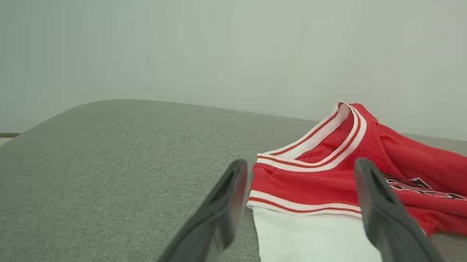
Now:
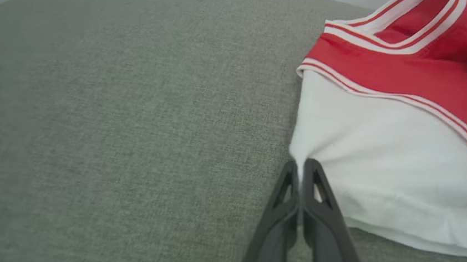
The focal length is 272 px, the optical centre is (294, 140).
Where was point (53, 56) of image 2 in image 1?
[34, 219]
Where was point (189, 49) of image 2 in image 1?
[154, 201]
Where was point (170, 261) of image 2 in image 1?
out of view
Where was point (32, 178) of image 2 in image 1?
out of view
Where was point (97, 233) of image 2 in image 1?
out of view
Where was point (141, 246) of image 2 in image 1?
out of view
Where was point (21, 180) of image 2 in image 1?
out of view
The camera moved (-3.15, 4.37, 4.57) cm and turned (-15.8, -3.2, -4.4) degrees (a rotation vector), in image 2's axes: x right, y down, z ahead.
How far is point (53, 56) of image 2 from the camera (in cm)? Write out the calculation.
Same point in image 1: (34, 219)
Lens distortion: too large to triangulate
Depth ≈ 17.2 cm
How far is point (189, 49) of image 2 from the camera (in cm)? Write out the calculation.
Same point in image 1: (154, 201)
Lens distortion: small
Without the rotation = (154, 201) rotated by (15.8, 3.2, 4.4) degrees = (174, 115)
Shift in y = 115 - 49 = 66 px
Pixels from centre = 115 - 140 = -25 px
Depth = (focal length * move down - pixels from centre * move ahead) / shift = (272 * 4.37 - (-25) * 4.57) / 66 = (1188.64 - (-114.25)) / 66 = 1302.89 / 66 = 19.7 cm
